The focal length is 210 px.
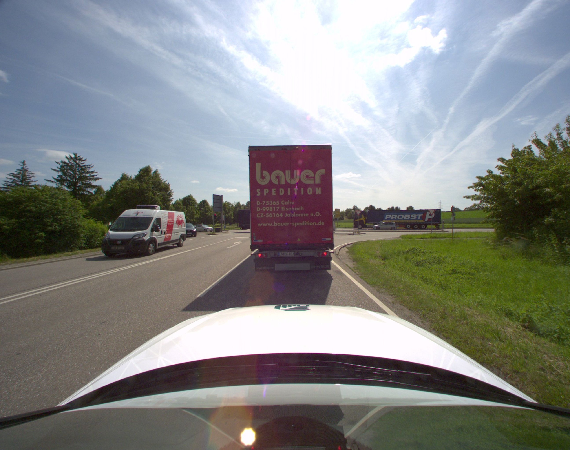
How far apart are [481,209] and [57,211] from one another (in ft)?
84.5

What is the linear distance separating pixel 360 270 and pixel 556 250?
7076 mm

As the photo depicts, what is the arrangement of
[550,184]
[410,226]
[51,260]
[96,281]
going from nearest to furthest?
[96,281] < [550,184] < [51,260] < [410,226]

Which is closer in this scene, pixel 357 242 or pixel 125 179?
pixel 357 242

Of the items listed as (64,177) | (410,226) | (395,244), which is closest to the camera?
(395,244)

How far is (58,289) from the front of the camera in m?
5.12

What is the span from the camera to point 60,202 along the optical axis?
1431 centimetres

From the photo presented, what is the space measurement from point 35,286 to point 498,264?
45.8 ft

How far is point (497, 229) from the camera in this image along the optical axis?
11753 millimetres

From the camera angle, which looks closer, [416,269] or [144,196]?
[416,269]

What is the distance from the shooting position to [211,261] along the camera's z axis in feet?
29.2

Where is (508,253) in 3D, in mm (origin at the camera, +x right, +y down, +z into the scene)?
(8966, 1207, 8700)

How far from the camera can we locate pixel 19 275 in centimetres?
676

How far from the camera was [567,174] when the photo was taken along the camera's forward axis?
5700 mm

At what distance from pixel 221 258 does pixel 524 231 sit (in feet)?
41.5

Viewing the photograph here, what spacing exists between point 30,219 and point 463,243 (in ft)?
91.3

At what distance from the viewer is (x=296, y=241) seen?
21.6 ft

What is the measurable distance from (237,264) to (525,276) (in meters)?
8.89

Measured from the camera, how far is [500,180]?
436 inches

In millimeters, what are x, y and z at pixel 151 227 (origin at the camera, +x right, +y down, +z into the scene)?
(-7286, 202, 11335)

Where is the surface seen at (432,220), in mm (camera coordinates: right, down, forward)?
(28159, -526, 41772)

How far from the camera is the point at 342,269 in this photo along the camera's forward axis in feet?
22.8

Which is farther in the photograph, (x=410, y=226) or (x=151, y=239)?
(x=410, y=226)
